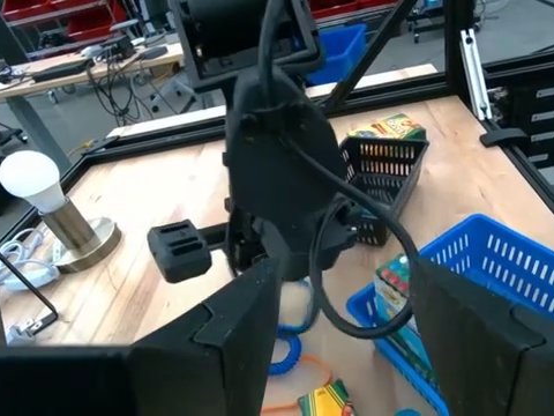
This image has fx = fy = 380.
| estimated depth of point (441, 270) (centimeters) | 9 |
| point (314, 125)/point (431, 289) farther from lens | point (314, 125) |
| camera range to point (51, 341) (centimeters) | 43 |
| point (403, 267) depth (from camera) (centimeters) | 24 |
